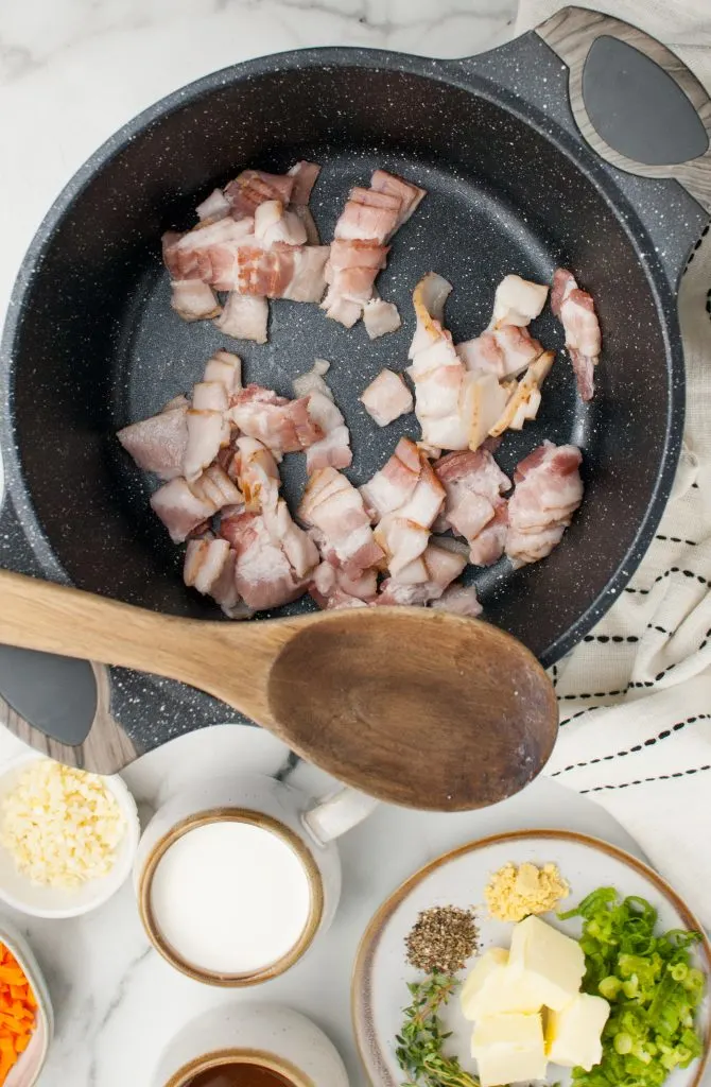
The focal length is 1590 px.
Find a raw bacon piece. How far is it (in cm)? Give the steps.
Pixel: (366, 247)
Opposite edges: (345, 324), (386, 174)
Apparent span = √((386 - 345)² + (324 - 174)²) = 156 px
True span ≈ 6.6 cm
Distance = focal length · true span / apparent span = 1590 · 6.6 / 156 = 67.3 cm
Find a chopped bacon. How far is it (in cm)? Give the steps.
Pixel: (448, 378)
Opposite edges: (419, 282), (470, 448)
Apparent span = √((470 - 419)² + (448 - 282)²) = 174 px
True span ≈ 7.3 cm
Distance = focal length · true span / apparent span = 1590 · 7.3 / 174 = 66.7 cm
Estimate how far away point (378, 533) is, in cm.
68.2
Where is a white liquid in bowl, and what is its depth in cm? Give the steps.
Pixel: (230, 898)
Opposite edges: (151, 887), (310, 908)
Apparent span = √((310 - 151)² + (908 - 887)²) = 160 px
True span ≈ 6.9 cm
Distance = focal length · true span / apparent span = 1590 · 6.9 / 160 = 68.6 cm
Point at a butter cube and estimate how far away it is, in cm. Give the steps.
Pixel: (545, 962)
Opposite edges: (521, 920), (570, 1001)
Apparent span = √((570 - 521)² + (1001 - 920)²) = 95 px
True span ≈ 4.1 cm
Distance = focal length · true span / apparent span = 1590 · 4.1 / 95 = 68.6 cm
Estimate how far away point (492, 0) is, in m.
0.688
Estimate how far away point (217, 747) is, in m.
0.719
